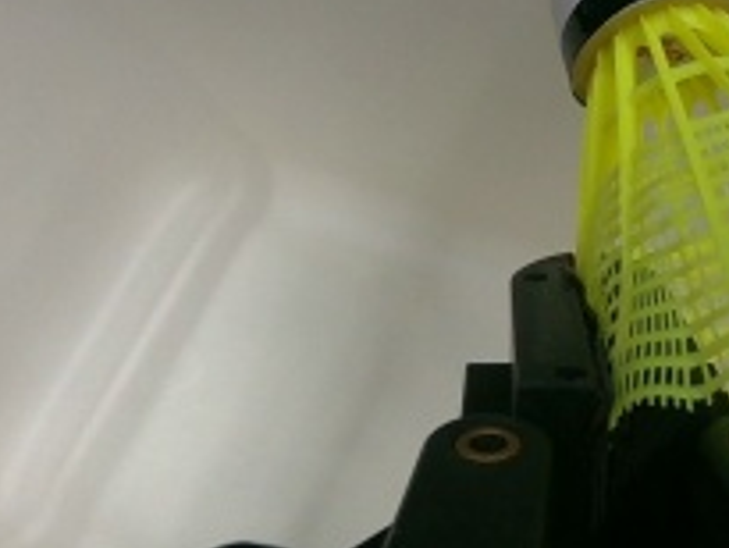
Distance of the spot at (449, 233) from the lens?
28.9 centimeters
The spot at (627, 154) or the spot at (176, 421), which one's closer?
the spot at (627, 154)
Would you say the spot at (385, 368) or the spot at (464, 528) is farther from the camera?
the spot at (385, 368)
Work out how far the spot at (37, 503) is from the camera's viewpoint.
28.9 centimeters
How far does the spot at (119, 282) lie from the point of view of this shot?
31.0 centimeters
Kindly provide the distance between the spot at (176, 421) and the spot at (385, 368).
7.7 centimeters
